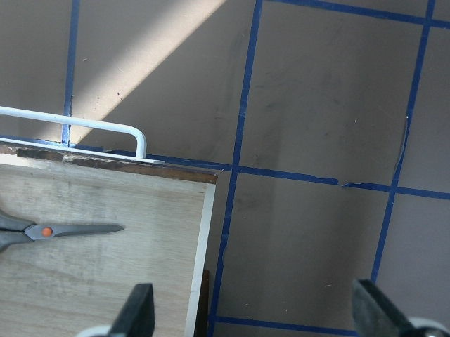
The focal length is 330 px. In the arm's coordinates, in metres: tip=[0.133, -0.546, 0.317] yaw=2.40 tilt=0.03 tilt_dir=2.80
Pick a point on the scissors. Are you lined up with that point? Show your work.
Scissors: at (16, 229)
Going straight down, the gripper lands at: (229, 190)
Error right in the image ≈ -0.231 m
Error up in the image ≈ -0.017 m
Image right, in the arm's axes = (cos(yaw), sin(yaw)) = (cos(2.40), sin(2.40)) = (-0.737, 0.675)
Image up, in the arm's axes = (-sin(yaw), cos(yaw)) = (-0.675, -0.737)
Move = error right × image right + error up × image up = -0.231 × (-0.737, 0.675) + (-0.017) × (-0.675, -0.737) = (0.182, -0.143) m
Goal = tip + move = (0.133, -0.546) + (0.182, -0.143) = (0.315, -0.689) m
Distance to move = √(0.182² + (-0.143)²) = 0.231 m
Lined up (within 0.02 m)? 0.231 ≥ 0.02, so no
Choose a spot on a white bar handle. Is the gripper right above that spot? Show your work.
White bar handle: at (10, 111)
Going straight down, the gripper lands at: (229, 190)
Error right in the image ≈ -0.216 m
Error up in the image ≈ 0.104 m
Image right, in the arm's axes = (cos(yaw), sin(yaw)) = (cos(2.40), sin(2.40)) = (-0.737, 0.675)
Image up, in the arm's axes = (-sin(yaw), cos(yaw)) = (-0.675, -0.737)
Move = error right × image right + error up × image up = -0.216 × (-0.737, 0.675) + 0.104 × (-0.675, -0.737) = (0.089, -0.222) m
Goal = tip + move = (0.133, -0.546) + (0.089, -0.222) = (0.222, -0.768) m
Distance to move = √(0.089² + (-0.222)²) = 0.239 m
Lined up (within 0.02 m)? 0.239 ≥ 0.02, so no
